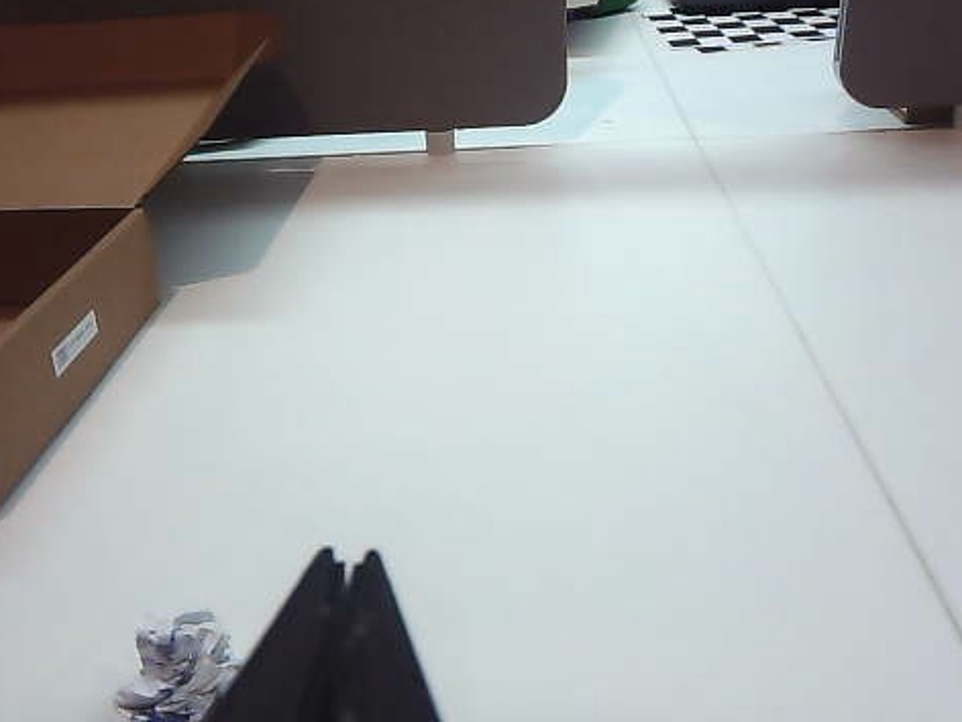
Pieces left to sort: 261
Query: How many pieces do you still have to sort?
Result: 261 pieces
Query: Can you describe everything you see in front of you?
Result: My closed black gripper points out over a white surface, with a crumpled, whitish wad just to its left. An open brown cardboard box with a small white label sits on the left side. Dark panels with rounded corners stand at the back, and a black and white checkered pattern is visible through the gap between them.
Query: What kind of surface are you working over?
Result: A smooth white surface
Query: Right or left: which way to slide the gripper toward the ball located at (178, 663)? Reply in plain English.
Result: left
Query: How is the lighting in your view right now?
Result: It is bright, with the white surface looking pale and slightly washed out.
